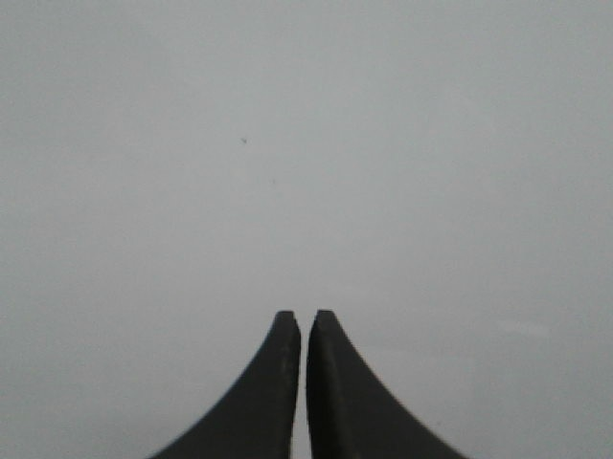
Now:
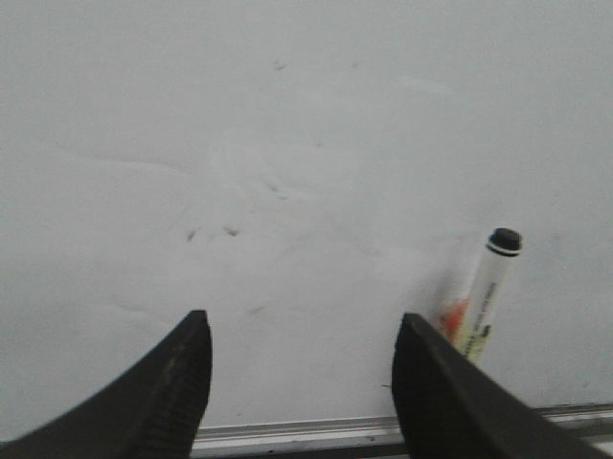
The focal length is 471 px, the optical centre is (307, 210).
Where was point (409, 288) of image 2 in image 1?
out of view
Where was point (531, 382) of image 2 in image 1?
out of view
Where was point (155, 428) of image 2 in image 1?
on the gripper
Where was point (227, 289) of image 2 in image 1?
out of view
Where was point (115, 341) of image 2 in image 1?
out of view
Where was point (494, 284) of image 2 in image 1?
out of view
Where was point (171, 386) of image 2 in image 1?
on the gripper
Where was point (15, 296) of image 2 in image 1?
out of view
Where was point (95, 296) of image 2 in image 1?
out of view
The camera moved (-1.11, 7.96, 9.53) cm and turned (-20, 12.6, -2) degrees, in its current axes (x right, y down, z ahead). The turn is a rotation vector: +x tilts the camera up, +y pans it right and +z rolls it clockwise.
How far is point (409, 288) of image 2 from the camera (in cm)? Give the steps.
In image 1: out of view, so can't triangulate
Depth ≈ 24.4 cm
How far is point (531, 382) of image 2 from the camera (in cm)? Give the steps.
In image 1: out of view, so can't triangulate
Depth ≈ 31.0 cm
